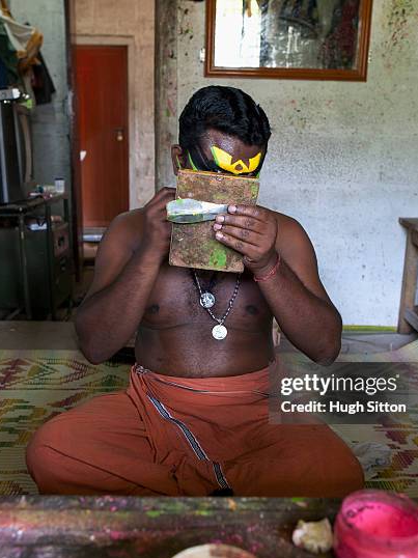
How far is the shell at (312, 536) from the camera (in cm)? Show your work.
Edges: (291, 536), (333, 536)
Actual span ≈ 6.7 cm
Span in the image = 333 - 291 = 42 px
Focal length ≈ 620 px
Distance = focal length × actual span / span in the image = 620 × 6.7 / 42 = 98.9 cm
